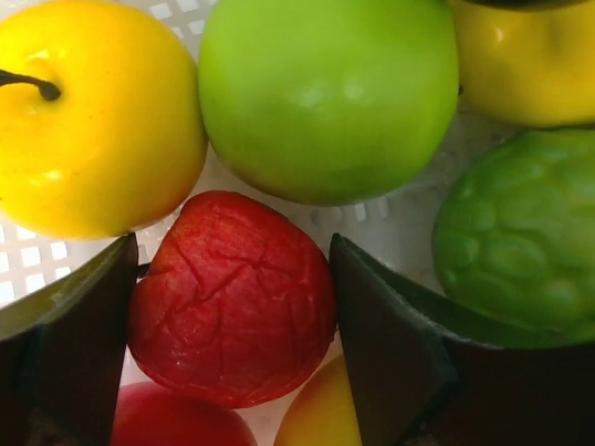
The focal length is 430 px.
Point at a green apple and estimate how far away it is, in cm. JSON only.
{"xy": [330, 64], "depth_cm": 10.3}
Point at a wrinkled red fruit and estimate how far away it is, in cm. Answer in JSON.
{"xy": [230, 302], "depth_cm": 11.1}
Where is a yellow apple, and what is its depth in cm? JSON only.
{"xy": [75, 131], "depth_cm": 11.6}
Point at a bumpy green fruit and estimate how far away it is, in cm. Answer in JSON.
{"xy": [523, 230], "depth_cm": 11.6}
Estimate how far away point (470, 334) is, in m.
0.069
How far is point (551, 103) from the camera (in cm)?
12.4
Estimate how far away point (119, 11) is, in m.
0.127
